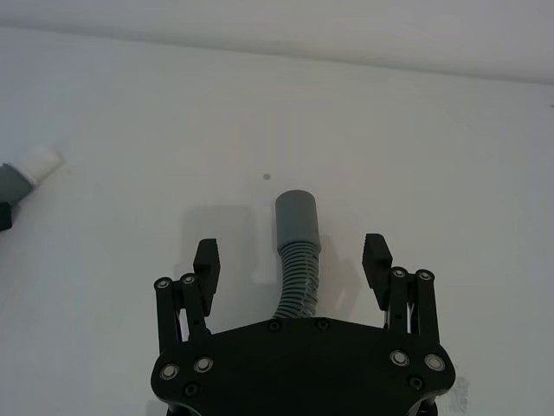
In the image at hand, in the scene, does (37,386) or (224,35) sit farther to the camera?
(224,35)

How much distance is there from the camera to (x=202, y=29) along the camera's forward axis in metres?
0.416

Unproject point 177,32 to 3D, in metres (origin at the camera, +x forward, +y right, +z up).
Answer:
(0.421, -0.127, 0.219)

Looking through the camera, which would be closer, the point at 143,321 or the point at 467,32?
the point at 143,321

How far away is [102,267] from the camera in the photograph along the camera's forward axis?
0.241 meters

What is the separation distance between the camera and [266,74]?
0.364 meters

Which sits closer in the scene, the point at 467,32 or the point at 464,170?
the point at 464,170

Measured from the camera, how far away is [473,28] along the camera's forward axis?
1.191ft

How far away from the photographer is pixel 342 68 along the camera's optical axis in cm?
37.5

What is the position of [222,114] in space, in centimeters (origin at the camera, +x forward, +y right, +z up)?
(32.7, -5.4, 8.9)

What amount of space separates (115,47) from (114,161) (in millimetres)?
180

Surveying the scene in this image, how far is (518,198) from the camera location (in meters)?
0.272

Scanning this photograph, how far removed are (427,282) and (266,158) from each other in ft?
0.601

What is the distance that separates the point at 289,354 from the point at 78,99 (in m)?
0.345

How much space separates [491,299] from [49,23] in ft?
1.859

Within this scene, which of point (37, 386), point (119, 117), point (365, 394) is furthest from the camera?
point (119, 117)

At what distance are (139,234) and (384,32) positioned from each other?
339mm

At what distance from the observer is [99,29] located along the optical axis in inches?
16.87

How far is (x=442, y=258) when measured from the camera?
24.3cm

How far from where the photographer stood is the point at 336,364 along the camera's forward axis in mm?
104

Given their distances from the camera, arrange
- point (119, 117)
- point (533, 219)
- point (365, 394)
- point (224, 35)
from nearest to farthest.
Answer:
point (365, 394) < point (533, 219) < point (119, 117) < point (224, 35)

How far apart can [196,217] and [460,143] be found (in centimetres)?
24.0

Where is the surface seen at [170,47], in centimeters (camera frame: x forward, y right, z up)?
(39.8, -12.8, 19.0)
